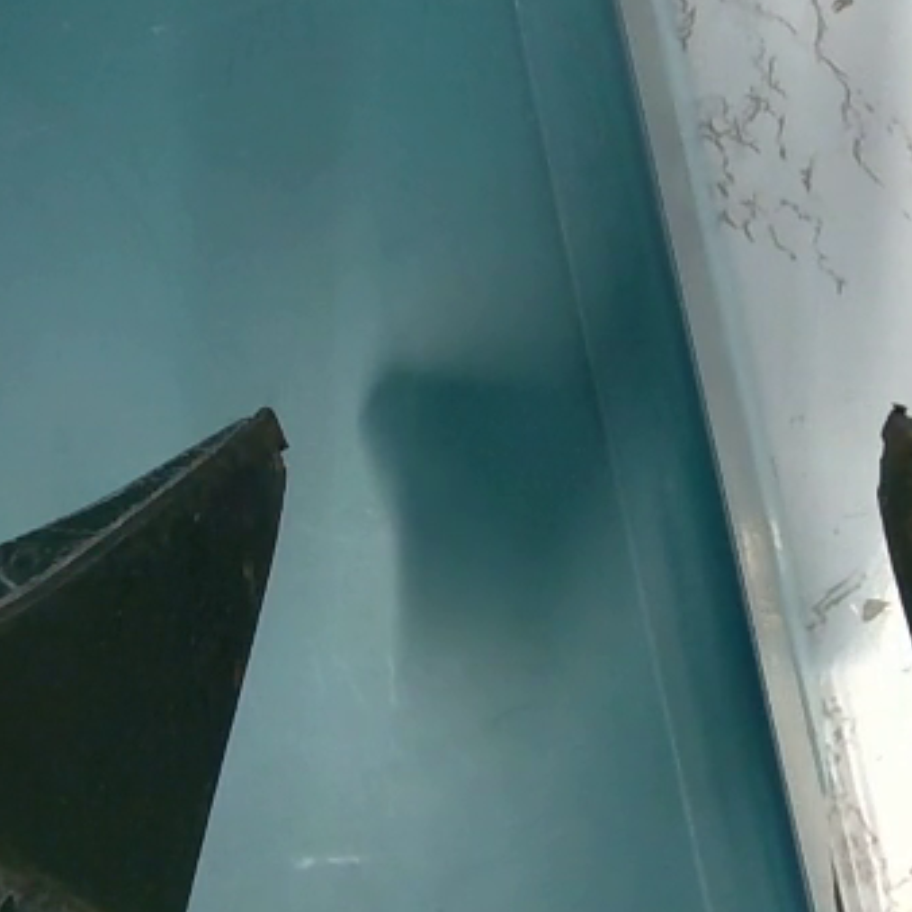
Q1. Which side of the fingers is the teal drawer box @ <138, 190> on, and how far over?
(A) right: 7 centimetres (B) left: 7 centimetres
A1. B

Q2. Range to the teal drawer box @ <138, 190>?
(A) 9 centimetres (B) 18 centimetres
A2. B

